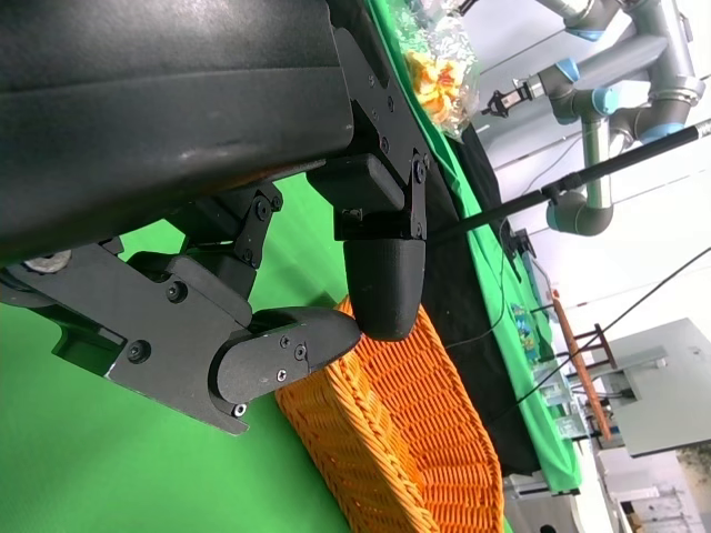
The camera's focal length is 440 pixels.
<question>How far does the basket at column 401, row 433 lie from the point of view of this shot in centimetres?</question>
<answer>The basket at column 401, row 433 sits about 47.2 centimetres away.</answer>
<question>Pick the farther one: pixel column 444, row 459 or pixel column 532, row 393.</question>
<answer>I think pixel column 532, row 393.</answer>
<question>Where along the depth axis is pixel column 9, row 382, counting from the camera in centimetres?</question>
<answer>Somewhere near 19.5 centimetres.</answer>
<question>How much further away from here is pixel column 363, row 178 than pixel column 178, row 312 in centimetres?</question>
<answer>3.2 centimetres more distance.</answer>
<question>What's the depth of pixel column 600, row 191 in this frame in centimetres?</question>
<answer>Approximately 136.7 centimetres.</answer>
